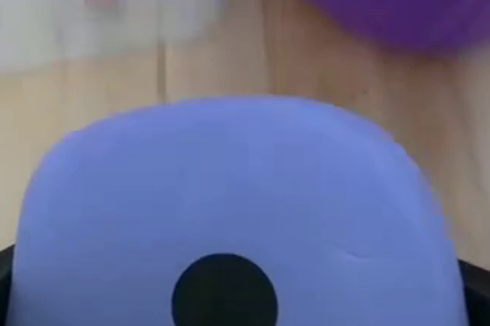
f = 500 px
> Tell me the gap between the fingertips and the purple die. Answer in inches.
1.4 in.
